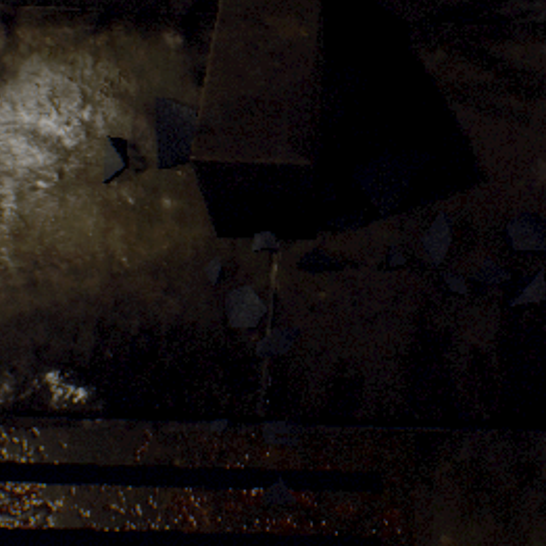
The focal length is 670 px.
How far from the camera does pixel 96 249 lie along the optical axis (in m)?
2.47

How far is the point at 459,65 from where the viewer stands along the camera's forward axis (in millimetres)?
2317

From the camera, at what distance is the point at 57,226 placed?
251 cm

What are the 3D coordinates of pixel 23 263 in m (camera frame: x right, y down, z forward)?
(-0.84, -0.06, 2.49)

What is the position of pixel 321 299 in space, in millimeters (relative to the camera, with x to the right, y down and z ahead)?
(180, 72, 2355)

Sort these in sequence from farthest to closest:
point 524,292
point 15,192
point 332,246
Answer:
1. point 15,192
2. point 332,246
3. point 524,292

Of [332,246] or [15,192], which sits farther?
[15,192]

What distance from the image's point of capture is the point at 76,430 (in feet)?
7.83

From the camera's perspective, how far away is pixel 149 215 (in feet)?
8.14

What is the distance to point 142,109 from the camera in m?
2.49

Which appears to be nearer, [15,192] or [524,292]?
[524,292]

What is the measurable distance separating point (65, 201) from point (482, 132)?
60.5 inches

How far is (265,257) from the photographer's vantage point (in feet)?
7.89

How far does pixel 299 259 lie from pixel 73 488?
976 mm

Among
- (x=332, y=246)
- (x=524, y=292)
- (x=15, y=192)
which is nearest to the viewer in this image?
(x=524, y=292)

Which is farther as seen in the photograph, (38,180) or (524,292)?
(38,180)

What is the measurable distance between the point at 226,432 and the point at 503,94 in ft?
4.96

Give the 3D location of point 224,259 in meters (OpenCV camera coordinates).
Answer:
(-0.16, -0.07, 2.42)

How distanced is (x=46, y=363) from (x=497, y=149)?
5.57 ft

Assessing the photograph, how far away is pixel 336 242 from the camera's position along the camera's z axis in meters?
2.39

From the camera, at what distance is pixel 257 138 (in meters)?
1.95

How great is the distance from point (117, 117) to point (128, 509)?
1296 millimetres

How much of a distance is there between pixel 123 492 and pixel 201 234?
829 millimetres
